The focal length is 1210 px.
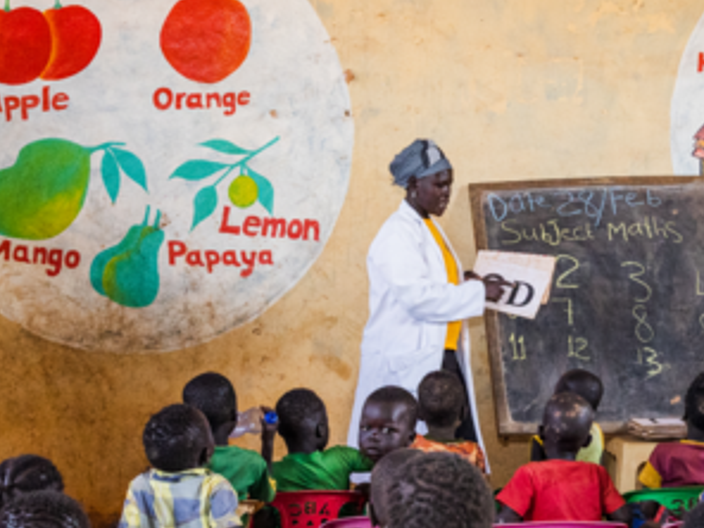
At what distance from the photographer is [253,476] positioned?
12.8 ft

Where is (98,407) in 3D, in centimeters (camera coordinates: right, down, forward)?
(-133, 77, 654)

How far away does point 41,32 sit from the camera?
6.61m

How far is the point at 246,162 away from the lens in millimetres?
6612

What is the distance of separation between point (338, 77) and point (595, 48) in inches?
56.3

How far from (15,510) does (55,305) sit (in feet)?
14.5

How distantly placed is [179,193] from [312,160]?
723 millimetres

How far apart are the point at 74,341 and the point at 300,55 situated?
1.93 meters

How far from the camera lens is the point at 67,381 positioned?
257 inches

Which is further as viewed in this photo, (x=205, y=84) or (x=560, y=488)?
(x=205, y=84)

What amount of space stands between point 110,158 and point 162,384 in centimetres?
122

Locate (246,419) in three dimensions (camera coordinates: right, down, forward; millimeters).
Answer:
(-474, 705, 5498)

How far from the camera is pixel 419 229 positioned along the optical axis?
17.4 ft

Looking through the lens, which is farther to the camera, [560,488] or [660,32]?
[660,32]

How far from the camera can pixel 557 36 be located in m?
6.70

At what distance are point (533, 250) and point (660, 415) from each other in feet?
3.57

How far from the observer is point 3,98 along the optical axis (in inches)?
259

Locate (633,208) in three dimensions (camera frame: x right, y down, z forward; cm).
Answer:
(153, -31, 647)

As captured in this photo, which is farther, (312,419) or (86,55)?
(86,55)

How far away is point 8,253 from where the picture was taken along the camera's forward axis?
21.5 feet

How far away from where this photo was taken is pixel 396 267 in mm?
5264
